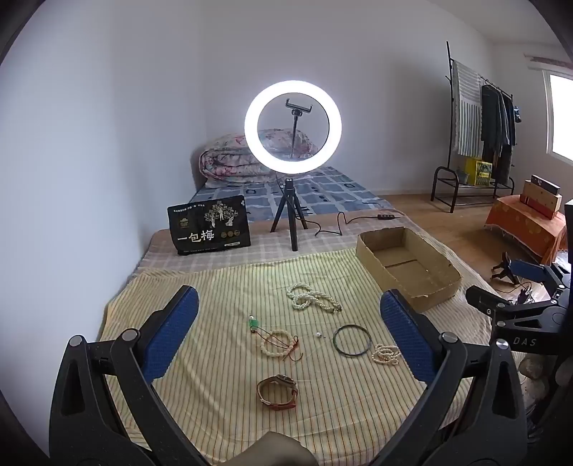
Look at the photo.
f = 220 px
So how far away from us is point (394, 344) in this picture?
Roughly 320 mm

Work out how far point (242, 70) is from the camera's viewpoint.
Roughly 1427 mm

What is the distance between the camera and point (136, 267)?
Roughly 554 mm

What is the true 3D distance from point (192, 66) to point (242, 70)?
Roughly 473 mm

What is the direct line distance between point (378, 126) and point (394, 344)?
Roughly 1943 mm

